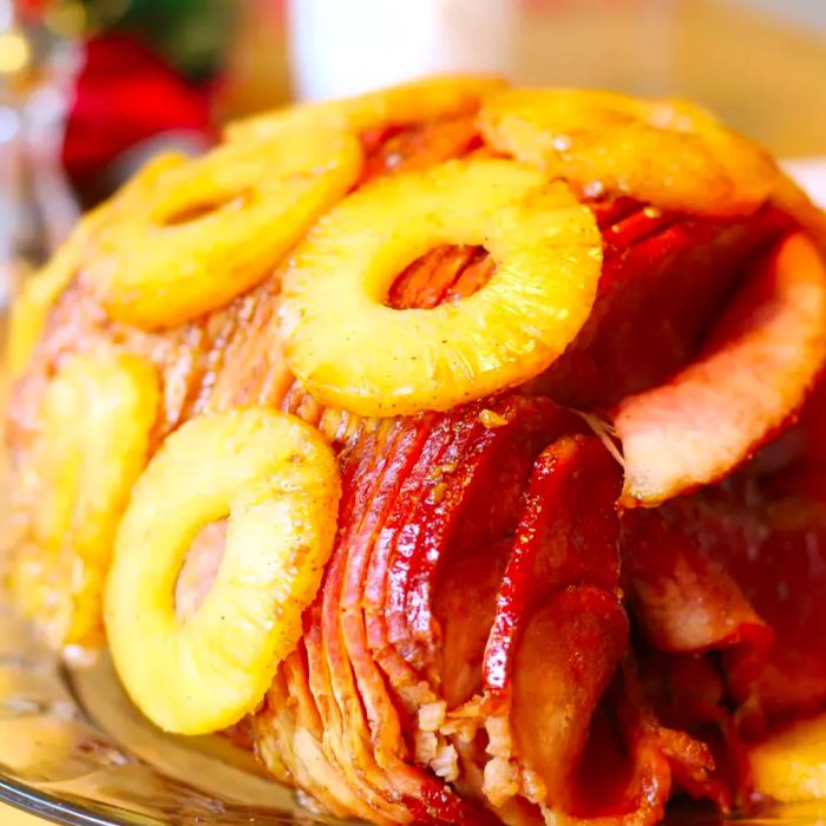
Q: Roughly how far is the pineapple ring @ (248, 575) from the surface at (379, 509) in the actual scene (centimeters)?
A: 3.5 cm
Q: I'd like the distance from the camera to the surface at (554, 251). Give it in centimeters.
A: 48.5 cm
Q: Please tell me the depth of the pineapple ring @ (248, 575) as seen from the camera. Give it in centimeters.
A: 48.0 cm
